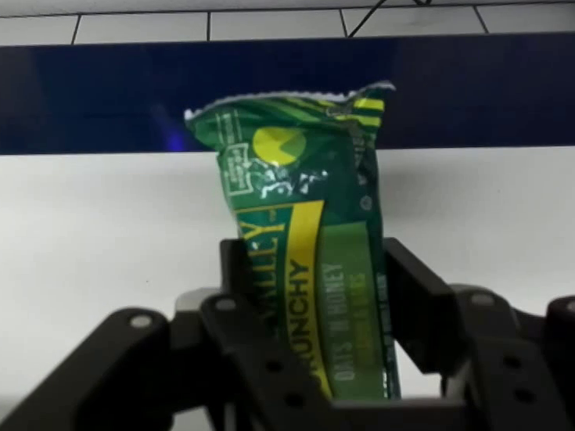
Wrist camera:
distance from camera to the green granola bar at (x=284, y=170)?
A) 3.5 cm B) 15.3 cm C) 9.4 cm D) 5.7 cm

B

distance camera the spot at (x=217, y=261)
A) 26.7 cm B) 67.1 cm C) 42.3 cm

A

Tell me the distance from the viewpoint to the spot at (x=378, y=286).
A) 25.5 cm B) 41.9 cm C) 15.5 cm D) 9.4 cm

C

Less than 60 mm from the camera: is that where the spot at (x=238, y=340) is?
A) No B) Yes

A

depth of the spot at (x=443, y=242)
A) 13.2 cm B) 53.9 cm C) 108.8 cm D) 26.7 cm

D

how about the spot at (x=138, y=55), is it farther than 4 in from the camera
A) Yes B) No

A

